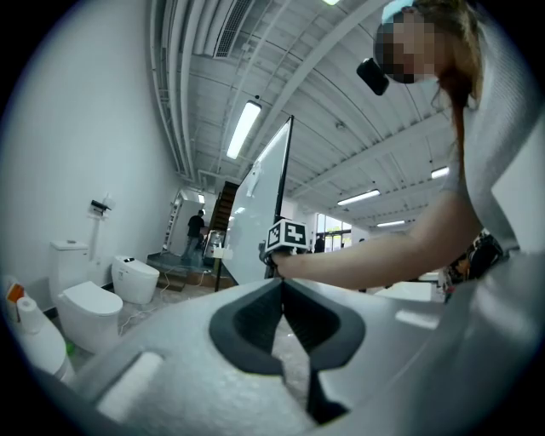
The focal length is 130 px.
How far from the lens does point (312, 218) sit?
13.053ft

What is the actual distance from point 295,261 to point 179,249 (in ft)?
14.645

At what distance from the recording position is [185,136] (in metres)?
1.591

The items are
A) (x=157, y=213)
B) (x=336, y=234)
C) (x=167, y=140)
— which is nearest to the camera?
(x=167, y=140)

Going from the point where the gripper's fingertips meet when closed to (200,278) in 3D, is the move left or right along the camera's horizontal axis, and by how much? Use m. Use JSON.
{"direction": "left", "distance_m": 1.620}

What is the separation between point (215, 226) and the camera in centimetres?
362.9

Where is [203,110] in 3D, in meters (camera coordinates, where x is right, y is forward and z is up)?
(-1.097, 1.465, 1.594)

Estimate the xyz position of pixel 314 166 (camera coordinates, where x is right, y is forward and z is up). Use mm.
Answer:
(802, 2536, 1024)

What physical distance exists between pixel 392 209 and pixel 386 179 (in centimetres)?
173.8

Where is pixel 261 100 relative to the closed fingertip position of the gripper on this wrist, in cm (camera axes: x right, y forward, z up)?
(-20.8, 122.1, 155.5)

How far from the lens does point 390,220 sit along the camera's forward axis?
3.404 metres

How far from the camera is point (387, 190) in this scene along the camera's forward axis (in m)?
2.687

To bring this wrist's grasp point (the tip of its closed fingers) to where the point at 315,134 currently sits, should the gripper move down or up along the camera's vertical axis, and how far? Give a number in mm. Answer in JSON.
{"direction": "up", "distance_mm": 1320}

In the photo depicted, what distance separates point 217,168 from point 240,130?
1515 millimetres

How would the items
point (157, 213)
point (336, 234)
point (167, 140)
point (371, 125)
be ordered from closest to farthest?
point (371, 125) < point (167, 140) < point (157, 213) < point (336, 234)

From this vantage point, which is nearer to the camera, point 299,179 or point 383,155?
point 383,155

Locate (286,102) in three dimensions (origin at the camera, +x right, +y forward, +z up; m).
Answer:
(0.131, 1.336, 1.453)

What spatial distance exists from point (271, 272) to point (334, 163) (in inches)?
102.74

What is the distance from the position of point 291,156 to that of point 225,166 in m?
1.585

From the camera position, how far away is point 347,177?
261.4cm

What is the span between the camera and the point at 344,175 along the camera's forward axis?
2.585 m

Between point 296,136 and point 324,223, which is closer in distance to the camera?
point 296,136

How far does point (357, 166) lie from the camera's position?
2.019 metres

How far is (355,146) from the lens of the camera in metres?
1.804

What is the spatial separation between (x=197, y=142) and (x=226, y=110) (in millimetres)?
1083

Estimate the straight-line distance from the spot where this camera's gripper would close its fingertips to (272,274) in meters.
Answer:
0.207

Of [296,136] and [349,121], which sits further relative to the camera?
[296,136]
